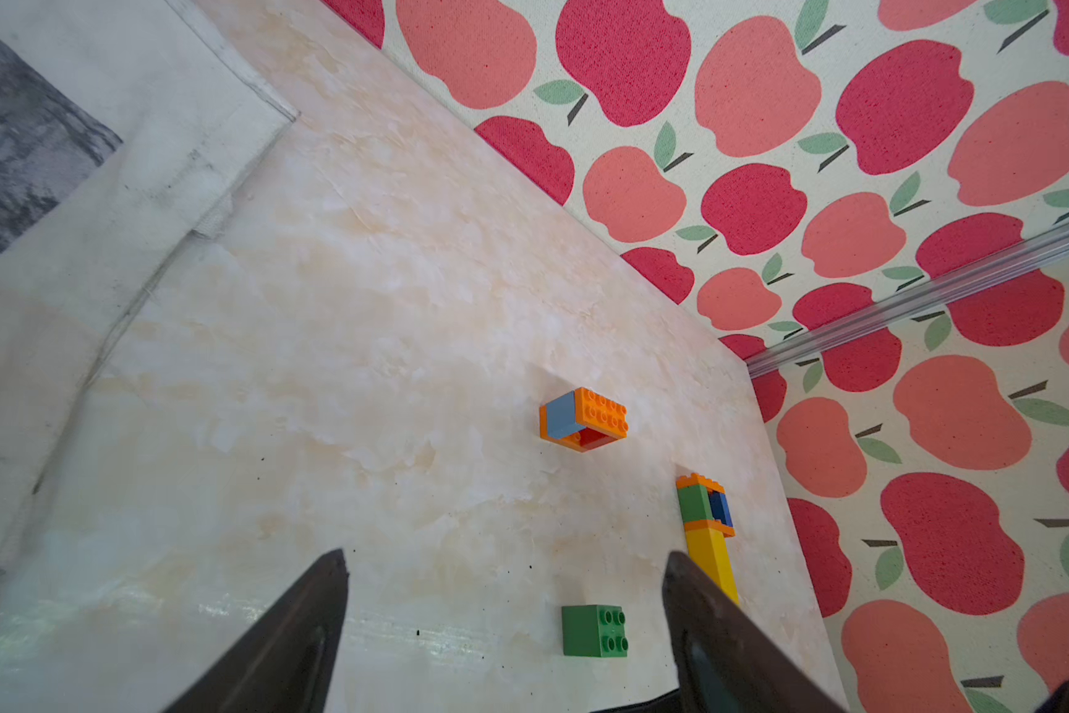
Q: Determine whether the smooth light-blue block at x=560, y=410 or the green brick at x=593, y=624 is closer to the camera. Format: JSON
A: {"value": "green brick"}
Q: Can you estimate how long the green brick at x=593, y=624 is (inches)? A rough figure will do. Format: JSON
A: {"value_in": 2}
